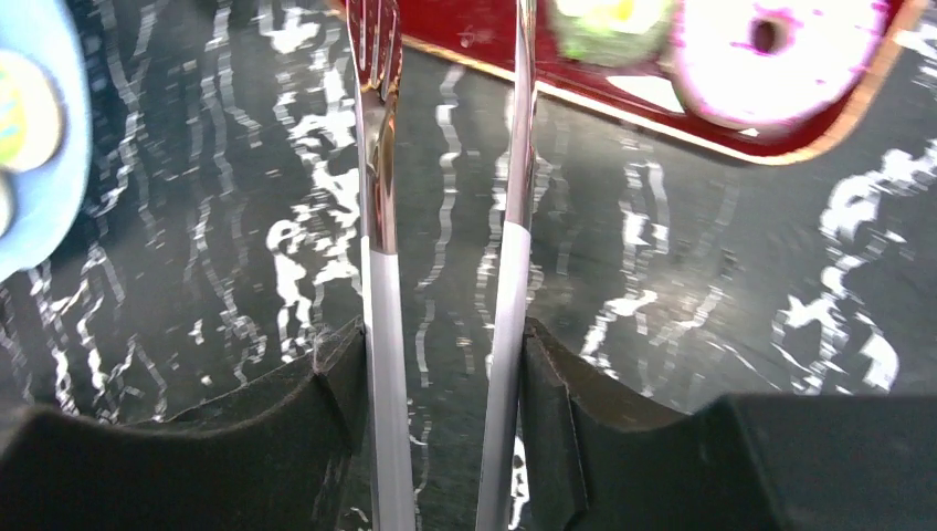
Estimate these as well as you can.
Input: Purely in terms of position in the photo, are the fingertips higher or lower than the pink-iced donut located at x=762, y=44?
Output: The fingertips are lower in the photo.
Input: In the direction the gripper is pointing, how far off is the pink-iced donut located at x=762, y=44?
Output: Approximately 9.5 cm.
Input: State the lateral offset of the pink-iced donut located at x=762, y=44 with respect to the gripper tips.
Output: Roughly 11.9 cm right.
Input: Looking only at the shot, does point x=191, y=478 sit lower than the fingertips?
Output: Yes.
